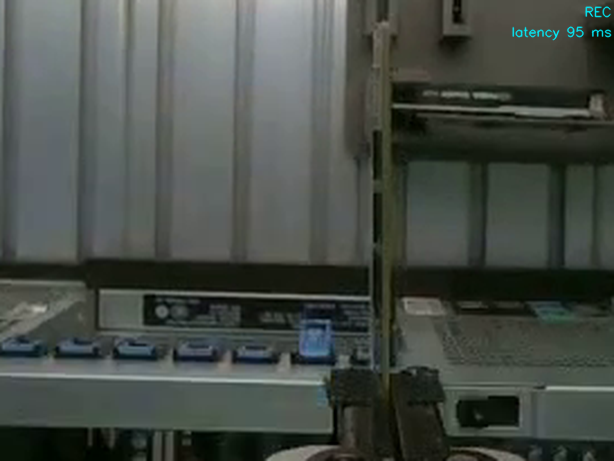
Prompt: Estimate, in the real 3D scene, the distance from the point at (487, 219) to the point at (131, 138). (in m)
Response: 0.183

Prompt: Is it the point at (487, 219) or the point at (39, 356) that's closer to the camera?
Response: point at (39, 356)

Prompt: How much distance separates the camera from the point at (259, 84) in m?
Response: 0.442

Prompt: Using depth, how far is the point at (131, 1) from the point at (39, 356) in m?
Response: 0.206

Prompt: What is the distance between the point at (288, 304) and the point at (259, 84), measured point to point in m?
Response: 0.110

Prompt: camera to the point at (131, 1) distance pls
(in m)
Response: 0.442

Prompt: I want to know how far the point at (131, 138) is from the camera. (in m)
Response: 0.448

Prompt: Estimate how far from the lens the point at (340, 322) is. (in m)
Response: 0.435

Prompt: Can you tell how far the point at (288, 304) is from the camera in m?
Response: 0.437

